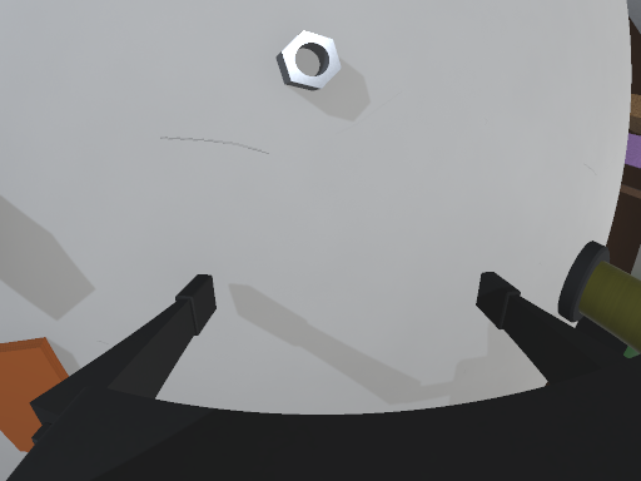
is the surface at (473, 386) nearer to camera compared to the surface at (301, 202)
No
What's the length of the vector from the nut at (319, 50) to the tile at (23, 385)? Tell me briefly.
About 8.1 inches, straight-line.
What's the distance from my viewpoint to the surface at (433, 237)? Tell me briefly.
Roughly 6.2 inches from the viewpoint.
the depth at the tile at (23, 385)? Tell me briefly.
3.8 inches from the camera.
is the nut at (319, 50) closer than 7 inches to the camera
Yes
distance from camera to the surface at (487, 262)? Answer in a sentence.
It's 7.1 inches away.
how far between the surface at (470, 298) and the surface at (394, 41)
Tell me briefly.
6.2 inches
